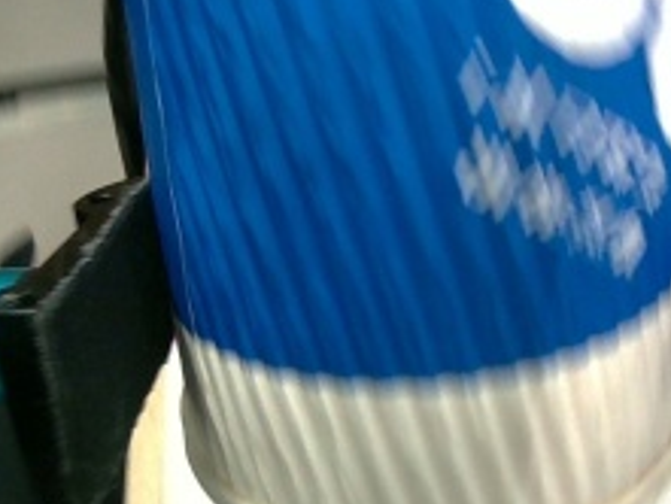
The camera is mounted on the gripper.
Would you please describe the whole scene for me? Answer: A ribbed object that looks like a cup, blue with a whitish band at the lower end, fills most of the blurry close-up view. Pale diamond-like marks and part of a white shape appear on its blue area. A black gripper part is at the left, with a blurry grey and pale background behind it.
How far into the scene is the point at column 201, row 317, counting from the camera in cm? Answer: 8.1 cm
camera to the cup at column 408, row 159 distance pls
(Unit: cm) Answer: 7.6 cm
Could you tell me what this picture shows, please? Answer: It shows a blurry close-up of a blue and white ribbed object, likely a cup, next to a black gripper part.
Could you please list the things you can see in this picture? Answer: I can see a ribbed blue and white cup-like object, a black gripper part at the left, and a pale surface behind them.
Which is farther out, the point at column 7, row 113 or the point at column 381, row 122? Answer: the point at column 7, row 113
